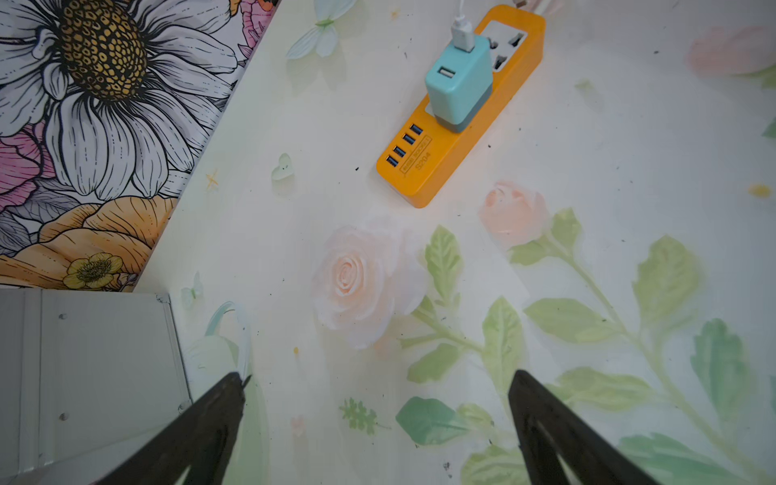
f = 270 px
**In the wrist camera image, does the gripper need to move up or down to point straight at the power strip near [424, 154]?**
up

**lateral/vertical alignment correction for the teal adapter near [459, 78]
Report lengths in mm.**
right by 50; up by 93

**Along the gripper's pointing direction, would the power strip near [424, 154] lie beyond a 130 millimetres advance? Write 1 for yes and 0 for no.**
1

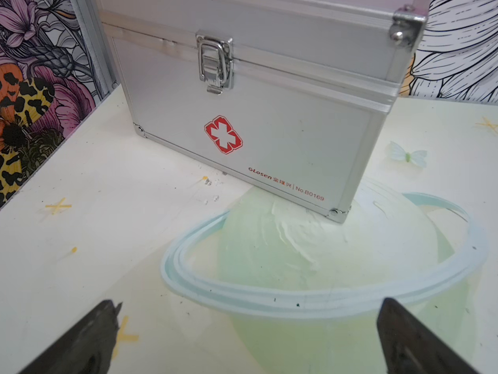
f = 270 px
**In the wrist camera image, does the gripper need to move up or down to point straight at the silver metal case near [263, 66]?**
up

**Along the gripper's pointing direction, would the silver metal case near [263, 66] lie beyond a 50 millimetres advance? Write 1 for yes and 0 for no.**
1

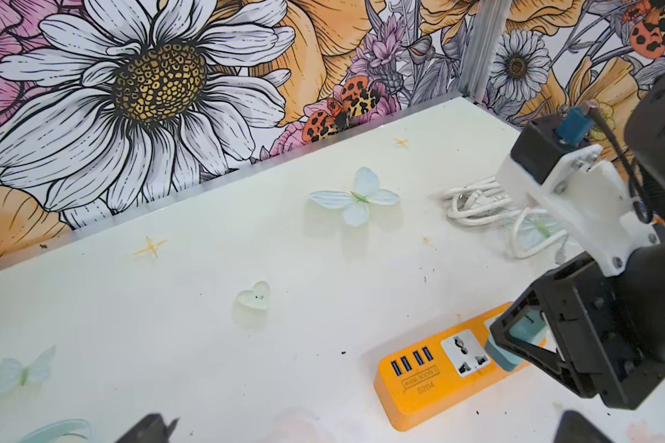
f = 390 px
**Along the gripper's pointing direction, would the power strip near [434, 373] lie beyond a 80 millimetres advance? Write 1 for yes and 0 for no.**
1

